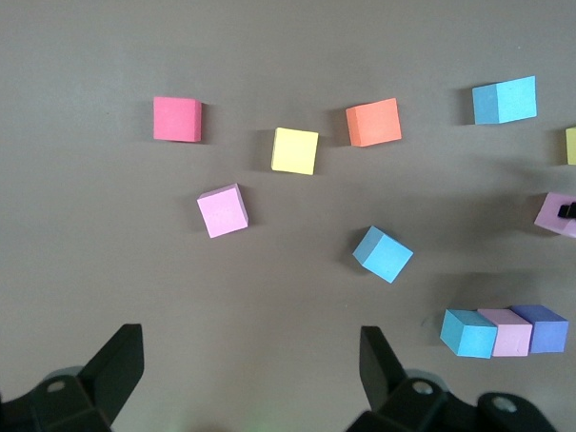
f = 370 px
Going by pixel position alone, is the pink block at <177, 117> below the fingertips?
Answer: no
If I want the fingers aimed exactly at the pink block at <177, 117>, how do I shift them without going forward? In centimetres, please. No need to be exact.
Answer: 13 cm left, then 16 cm up
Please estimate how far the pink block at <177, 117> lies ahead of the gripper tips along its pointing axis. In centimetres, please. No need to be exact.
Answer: 38 cm
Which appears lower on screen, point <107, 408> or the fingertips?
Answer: point <107, 408>
